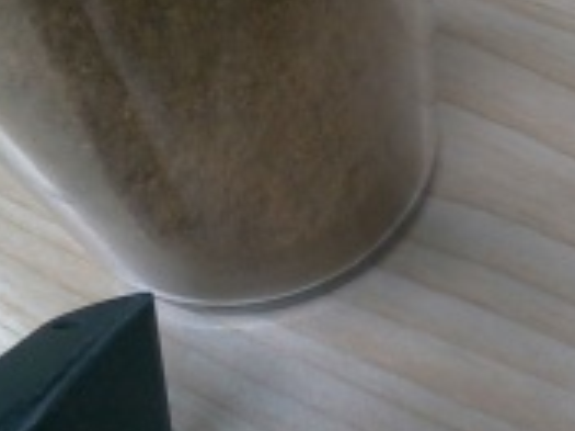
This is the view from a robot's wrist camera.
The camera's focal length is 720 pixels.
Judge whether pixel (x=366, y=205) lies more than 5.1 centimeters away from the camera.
yes
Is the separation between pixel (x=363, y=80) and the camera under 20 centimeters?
yes
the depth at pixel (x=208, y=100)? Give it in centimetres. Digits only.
8.0
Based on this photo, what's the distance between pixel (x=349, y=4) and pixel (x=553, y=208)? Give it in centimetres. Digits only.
6.3
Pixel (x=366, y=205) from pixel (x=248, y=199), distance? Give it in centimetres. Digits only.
2.0
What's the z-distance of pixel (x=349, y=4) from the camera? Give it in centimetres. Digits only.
7.9
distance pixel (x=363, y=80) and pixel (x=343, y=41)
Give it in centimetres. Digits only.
0.8
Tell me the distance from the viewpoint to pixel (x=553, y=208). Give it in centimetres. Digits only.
12.2
